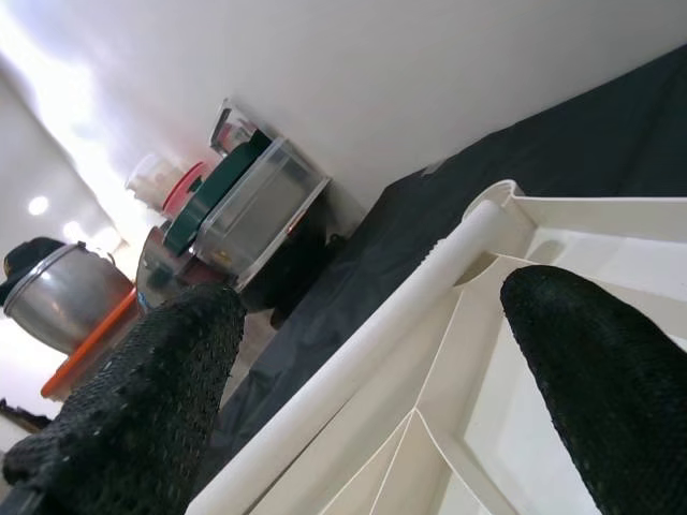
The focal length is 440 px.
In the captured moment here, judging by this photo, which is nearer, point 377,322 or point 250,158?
point 377,322

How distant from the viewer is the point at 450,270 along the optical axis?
30.9 cm

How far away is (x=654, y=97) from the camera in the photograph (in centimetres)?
36.3

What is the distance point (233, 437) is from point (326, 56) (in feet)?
1.894

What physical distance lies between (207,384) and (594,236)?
0.278 meters

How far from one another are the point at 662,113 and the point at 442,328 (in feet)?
0.804

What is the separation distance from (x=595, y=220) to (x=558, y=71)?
0.281m

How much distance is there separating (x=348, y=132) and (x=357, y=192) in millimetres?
163

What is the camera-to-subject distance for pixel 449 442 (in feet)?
0.779

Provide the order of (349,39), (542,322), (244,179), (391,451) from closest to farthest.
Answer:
1. (542,322)
2. (391,451)
3. (349,39)
4. (244,179)

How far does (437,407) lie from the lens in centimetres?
25.8

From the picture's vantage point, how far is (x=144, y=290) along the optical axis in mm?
1162

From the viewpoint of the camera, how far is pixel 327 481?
0.331 m

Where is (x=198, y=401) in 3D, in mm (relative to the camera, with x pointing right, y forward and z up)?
(-25, 73, -24)

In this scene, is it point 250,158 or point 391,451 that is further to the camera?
point 250,158

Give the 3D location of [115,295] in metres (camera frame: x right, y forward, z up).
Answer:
(-0.639, 1.182, -0.105)

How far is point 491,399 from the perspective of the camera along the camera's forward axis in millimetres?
252

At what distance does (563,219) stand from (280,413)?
253 millimetres

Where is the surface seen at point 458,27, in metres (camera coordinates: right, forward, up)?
(0.131, 0.504, 0.271)

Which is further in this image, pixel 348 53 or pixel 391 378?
pixel 348 53

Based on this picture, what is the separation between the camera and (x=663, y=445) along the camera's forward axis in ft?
0.192

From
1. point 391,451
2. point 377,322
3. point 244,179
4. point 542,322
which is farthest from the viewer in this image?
point 244,179

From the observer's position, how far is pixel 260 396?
0.612 metres
